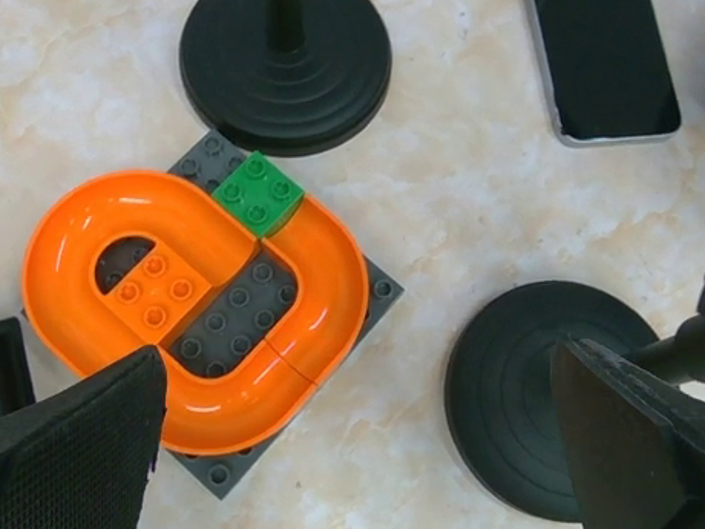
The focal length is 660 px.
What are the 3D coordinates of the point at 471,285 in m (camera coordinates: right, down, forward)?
(0.060, 0.011, 0.332)

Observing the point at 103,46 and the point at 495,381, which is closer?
the point at 495,381

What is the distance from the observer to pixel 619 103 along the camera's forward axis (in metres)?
0.359

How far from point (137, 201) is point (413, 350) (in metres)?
0.147

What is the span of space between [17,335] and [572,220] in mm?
280

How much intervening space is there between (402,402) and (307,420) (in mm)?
46

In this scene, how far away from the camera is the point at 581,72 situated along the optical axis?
36.3cm

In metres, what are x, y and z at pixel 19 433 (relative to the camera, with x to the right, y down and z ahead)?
(-0.046, 0.023, 0.091)

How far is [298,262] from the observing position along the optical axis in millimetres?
310

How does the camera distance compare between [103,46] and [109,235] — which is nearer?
[109,235]

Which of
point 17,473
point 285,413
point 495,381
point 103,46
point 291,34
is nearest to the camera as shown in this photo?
point 17,473

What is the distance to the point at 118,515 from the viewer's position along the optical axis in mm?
117

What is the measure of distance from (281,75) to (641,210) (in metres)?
0.202

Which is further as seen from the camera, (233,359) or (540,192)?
(540,192)

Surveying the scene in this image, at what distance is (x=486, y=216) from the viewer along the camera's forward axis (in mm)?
343

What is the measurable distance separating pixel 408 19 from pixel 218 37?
10.7 cm

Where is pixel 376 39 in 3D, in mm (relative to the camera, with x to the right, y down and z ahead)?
(13, -120, 355)

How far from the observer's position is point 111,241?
29.9cm

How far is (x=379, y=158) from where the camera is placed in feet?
1.147

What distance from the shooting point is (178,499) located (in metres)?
0.297

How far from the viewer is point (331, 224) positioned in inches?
12.21

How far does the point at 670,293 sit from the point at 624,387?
25.1cm

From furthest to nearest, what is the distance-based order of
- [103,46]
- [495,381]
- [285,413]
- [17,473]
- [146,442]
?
[103,46] → [495,381] → [285,413] → [146,442] → [17,473]
